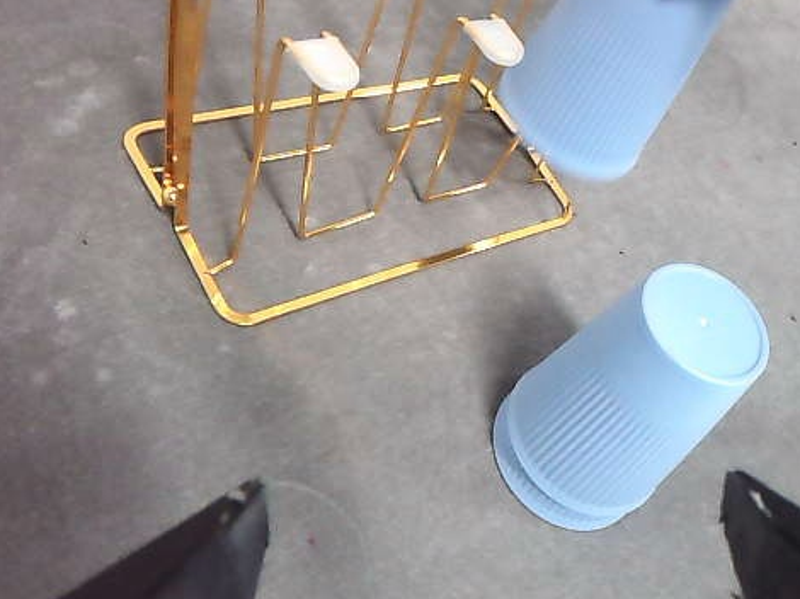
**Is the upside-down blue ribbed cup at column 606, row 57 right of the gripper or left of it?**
With the gripper as reference, the upside-down blue ribbed cup at column 606, row 57 sits to the right.

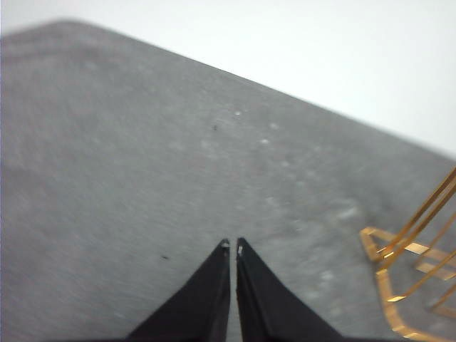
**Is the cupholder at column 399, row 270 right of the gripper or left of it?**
With the gripper as reference, the cupholder at column 399, row 270 sits to the right.

